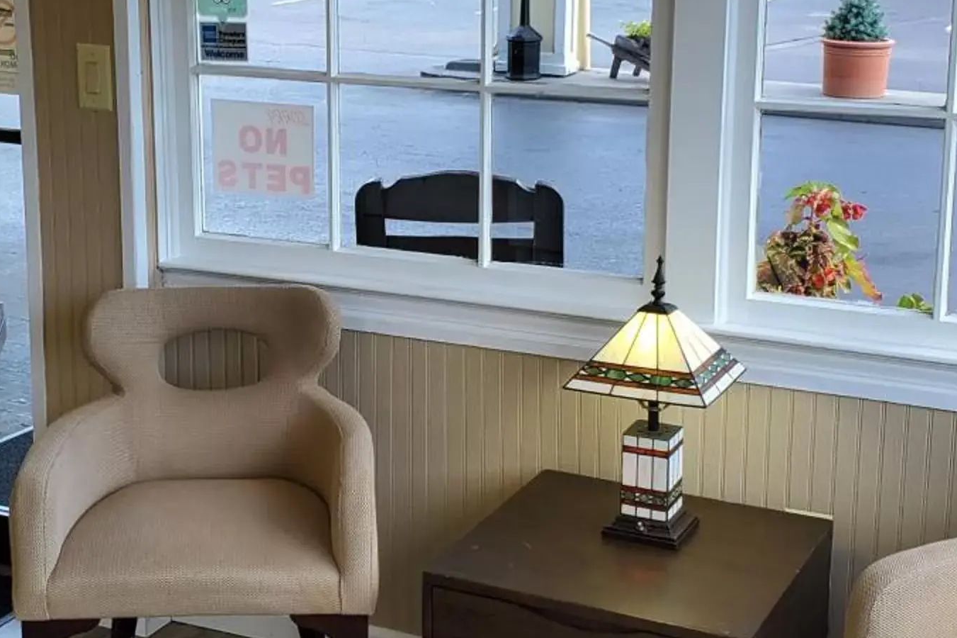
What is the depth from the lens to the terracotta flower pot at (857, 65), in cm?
295.1
